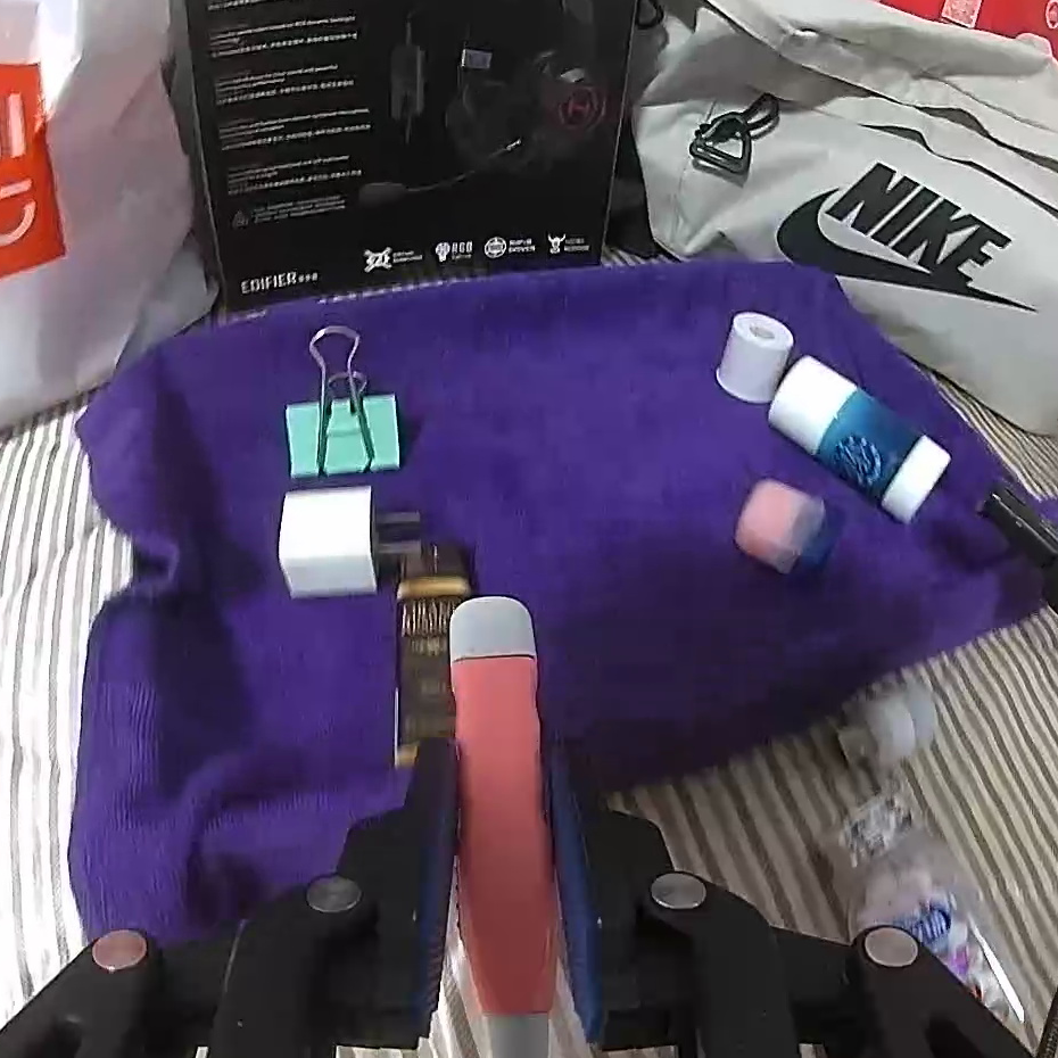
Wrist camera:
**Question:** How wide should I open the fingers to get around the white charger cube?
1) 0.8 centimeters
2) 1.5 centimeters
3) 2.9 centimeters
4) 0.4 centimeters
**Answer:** 3

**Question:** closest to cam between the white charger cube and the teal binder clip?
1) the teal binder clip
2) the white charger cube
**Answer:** 2

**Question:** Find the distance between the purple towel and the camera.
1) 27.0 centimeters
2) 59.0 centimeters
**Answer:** 1

